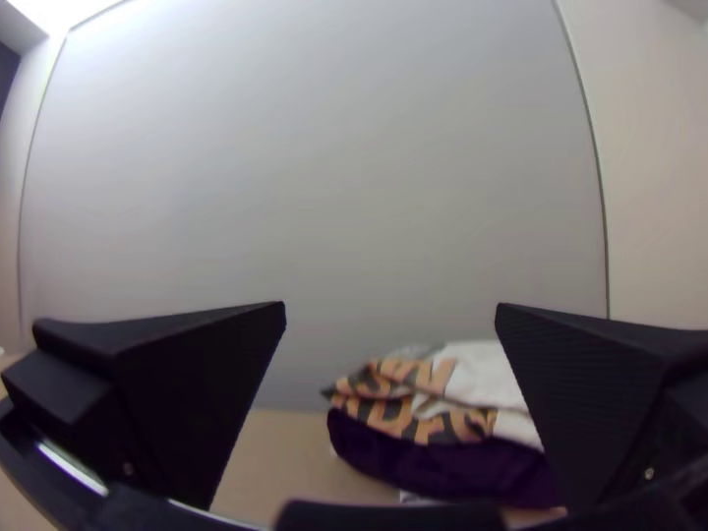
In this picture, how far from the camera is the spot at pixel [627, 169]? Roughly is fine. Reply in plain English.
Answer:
That's 63 cm.
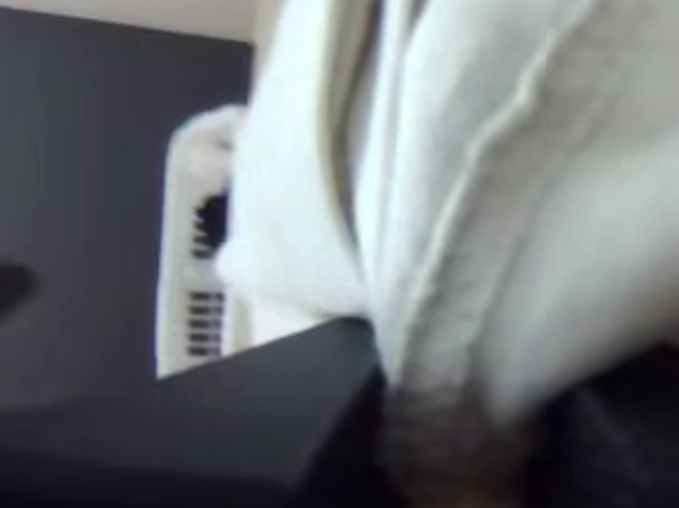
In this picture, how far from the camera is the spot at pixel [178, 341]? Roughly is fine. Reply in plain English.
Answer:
That's 119 cm.
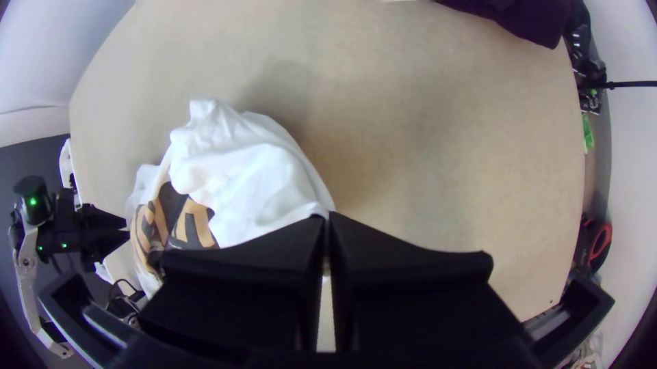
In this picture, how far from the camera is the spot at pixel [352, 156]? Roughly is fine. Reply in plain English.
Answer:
That's 24 cm.
